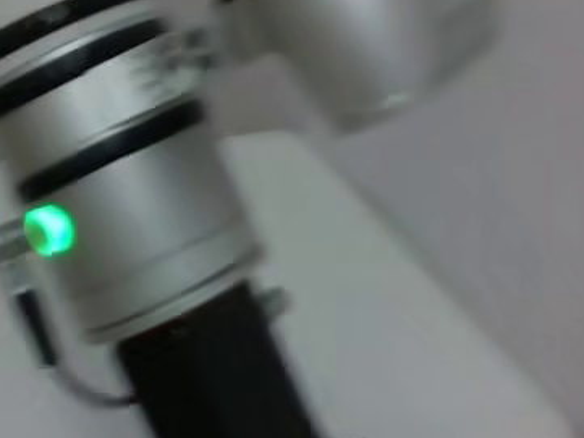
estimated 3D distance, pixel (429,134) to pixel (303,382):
25.8 cm
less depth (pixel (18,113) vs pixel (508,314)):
Pixel (18,113)
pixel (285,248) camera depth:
70.3 cm
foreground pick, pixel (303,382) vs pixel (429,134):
Pixel (303,382)
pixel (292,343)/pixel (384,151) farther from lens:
Pixel (384,151)
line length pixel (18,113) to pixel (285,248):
40.9 cm
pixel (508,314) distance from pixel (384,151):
19.8 cm
